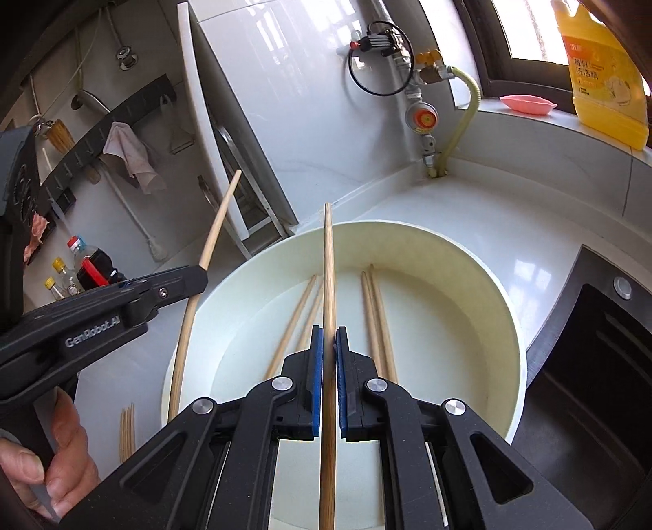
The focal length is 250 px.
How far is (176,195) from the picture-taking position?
473 millimetres

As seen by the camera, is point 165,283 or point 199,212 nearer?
point 165,283

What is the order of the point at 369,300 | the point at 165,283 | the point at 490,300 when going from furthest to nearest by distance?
the point at 369,300 > the point at 490,300 > the point at 165,283

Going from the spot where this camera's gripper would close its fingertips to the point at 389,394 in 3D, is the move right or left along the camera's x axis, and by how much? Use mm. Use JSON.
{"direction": "right", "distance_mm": 19}

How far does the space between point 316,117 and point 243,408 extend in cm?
36.7

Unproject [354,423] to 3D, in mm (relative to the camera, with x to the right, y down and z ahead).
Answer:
(8, 44, 66)

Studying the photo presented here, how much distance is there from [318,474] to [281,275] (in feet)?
0.696

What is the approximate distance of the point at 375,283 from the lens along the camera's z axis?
9.92 inches

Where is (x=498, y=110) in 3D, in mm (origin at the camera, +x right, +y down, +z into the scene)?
(268, -264, 257)

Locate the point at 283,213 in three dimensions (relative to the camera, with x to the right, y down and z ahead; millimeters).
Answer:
(-72, -103, 389)

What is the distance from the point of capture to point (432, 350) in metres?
0.183

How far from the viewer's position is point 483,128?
11.47 inches

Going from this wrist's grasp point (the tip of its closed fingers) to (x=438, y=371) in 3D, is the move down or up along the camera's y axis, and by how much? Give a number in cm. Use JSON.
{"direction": "down", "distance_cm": 3.5}

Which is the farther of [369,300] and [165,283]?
[369,300]

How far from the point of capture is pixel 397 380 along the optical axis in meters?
0.172

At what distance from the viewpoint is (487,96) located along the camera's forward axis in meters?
0.320

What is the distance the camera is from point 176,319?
1.306 feet

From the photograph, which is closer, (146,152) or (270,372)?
(270,372)

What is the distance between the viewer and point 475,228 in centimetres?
29.4

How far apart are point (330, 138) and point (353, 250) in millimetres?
195

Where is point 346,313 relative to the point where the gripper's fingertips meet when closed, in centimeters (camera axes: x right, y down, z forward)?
(1.7, -0.2, 11.3)

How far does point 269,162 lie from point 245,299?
18.8 cm

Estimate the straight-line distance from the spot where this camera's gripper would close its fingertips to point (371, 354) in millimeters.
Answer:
83

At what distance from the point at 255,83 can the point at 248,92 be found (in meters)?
0.016

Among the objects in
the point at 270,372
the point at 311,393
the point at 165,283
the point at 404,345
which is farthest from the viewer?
the point at 270,372

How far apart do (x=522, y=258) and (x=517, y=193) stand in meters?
0.155

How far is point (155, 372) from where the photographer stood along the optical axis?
1.037ft
